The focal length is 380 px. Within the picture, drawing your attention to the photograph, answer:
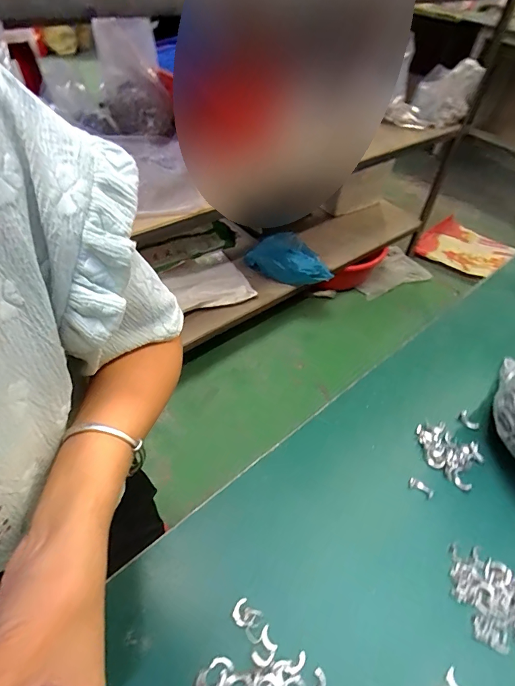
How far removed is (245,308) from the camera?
120.8 cm

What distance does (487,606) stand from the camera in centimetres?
27.0

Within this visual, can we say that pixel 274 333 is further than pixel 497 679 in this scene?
Yes

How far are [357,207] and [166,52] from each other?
86.7cm

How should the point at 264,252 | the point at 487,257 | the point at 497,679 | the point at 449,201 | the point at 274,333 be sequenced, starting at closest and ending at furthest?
1. the point at 497,679
2. the point at 264,252
3. the point at 274,333
4. the point at 487,257
5. the point at 449,201

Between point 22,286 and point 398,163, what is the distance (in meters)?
2.286

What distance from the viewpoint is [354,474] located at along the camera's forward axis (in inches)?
13.16

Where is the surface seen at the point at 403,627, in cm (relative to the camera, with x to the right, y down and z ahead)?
(10.0, 19.5, 26.1)

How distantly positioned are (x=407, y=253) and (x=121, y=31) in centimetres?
129.7

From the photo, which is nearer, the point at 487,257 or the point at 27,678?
the point at 27,678

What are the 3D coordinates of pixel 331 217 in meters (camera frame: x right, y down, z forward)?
(0.312, -0.529, 1.614)

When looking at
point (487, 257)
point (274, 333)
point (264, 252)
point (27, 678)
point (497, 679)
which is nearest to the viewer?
point (27, 678)

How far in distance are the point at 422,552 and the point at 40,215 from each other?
13.44 inches

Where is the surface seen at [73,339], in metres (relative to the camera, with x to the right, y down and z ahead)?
(-0.116, -0.002, 0.240)

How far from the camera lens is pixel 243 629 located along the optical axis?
25.0 centimetres

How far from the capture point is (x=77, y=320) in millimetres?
227

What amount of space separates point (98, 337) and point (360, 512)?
246 millimetres

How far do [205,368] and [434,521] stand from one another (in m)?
1.068

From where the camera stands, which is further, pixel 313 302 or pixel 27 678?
pixel 313 302

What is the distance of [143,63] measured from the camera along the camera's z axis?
1021 millimetres

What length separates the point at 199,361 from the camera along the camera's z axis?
53.43 inches

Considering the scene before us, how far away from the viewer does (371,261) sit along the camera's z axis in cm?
140.5

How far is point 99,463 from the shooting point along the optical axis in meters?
0.241
